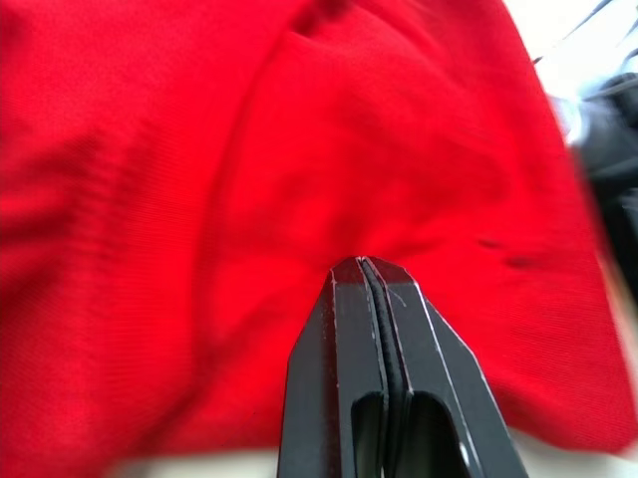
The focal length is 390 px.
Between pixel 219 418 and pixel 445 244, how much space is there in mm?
74

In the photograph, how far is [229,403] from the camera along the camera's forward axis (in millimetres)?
77

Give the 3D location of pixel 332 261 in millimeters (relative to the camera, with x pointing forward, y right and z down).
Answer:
(99, 3, 6)

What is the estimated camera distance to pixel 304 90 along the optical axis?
10.0 centimetres

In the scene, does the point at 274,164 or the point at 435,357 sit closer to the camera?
the point at 435,357

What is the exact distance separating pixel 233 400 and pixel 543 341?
0.079 metres

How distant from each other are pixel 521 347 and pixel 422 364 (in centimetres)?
5.5

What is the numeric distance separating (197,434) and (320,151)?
0.069m

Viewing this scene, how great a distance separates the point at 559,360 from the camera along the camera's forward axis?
9.8 cm

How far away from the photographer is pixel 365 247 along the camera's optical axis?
0.341 ft

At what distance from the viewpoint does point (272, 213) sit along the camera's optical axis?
0.092 m

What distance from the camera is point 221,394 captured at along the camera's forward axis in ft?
0.253

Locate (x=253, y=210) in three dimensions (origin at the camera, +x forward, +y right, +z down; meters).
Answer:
(0.090, -0.015, -0.006)

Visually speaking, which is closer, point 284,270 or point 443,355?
point 443,355

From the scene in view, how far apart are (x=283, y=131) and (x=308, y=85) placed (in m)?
0.015

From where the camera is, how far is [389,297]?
7.1cm

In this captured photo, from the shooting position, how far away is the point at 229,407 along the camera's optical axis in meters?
0.077

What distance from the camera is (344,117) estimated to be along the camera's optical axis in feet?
0.335

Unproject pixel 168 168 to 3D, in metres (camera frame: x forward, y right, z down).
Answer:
(0.079, -0.030, -0.014)

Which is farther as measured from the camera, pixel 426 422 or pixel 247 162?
pixel 247 162

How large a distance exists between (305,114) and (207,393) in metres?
0.068
